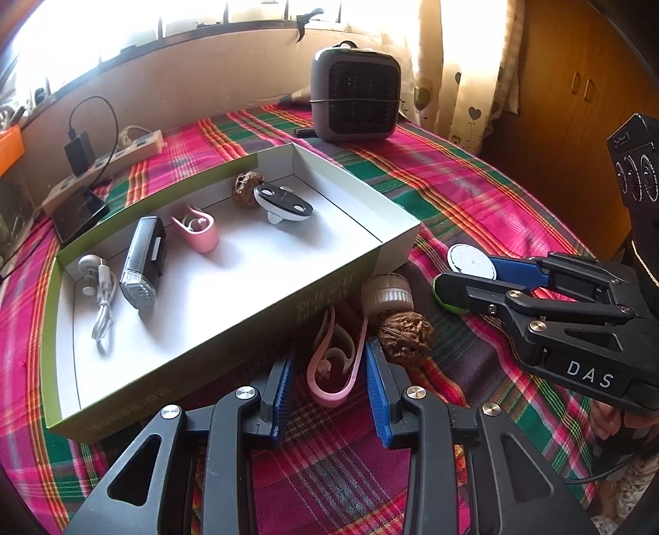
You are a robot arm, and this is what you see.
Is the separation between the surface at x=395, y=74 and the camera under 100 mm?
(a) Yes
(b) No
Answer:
(b)
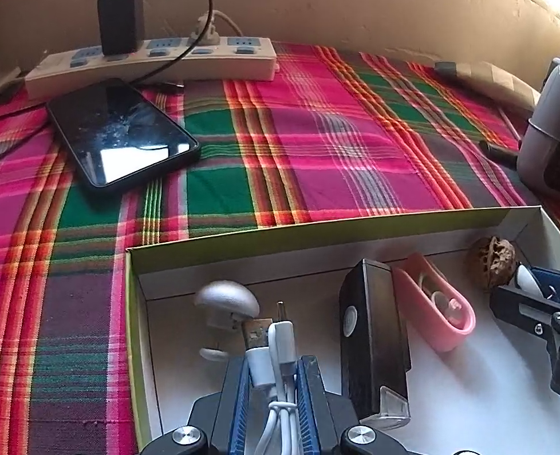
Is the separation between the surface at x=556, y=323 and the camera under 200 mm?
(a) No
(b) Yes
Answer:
(b)
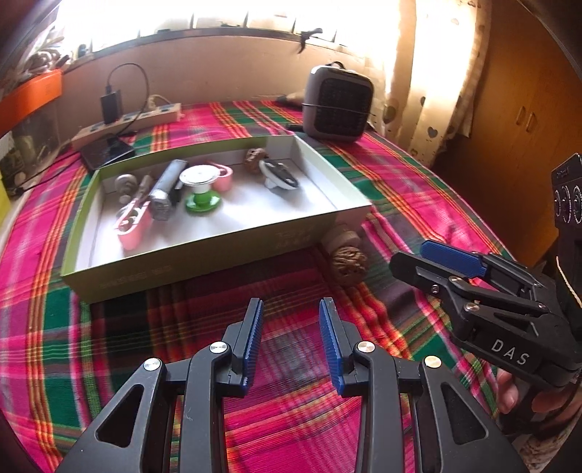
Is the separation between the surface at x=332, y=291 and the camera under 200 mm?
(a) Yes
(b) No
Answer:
(a)
